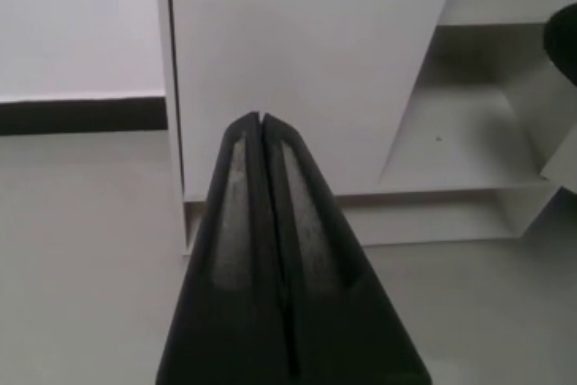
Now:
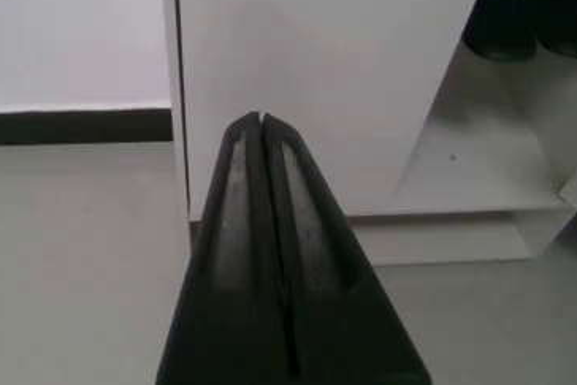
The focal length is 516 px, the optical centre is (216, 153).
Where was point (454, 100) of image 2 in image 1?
[435, 84]
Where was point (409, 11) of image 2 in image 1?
out of view
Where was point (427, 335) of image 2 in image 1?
[415, 311]
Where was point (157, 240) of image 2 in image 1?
[152, 224]
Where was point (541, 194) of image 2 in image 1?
[523, 172]
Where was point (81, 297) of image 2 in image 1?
[79, 279]
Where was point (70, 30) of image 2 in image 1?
[65, 20]
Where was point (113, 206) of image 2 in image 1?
[108, 193]
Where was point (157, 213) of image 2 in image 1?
[152, 198]
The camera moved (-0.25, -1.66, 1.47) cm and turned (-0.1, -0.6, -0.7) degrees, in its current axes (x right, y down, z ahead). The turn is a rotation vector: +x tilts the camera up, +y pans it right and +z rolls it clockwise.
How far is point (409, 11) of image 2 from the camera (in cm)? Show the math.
Match in image 1: out of view, so can't triangulate
Depth by eye ~ 31.3 cm
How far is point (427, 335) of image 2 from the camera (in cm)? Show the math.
Match in image 1: (415, 311)
Lens distortion: small
With the camera's turn undone = (415, 311) rotated by (0.1, 0.6, 0.7) degrees = (419, 313)
Shift in y = 313 - 335 = -22 px
Pixels from centre = 313 - 153 = 160 px
Depth = (focal length * move down - pixels from centre * move ahead) / shift = (516 * (-1.66) - 160 * 1.47) / (-22) = (-856.56 - 235.2) / (-22) = -1091.76 / (-22) = 49.6 cm
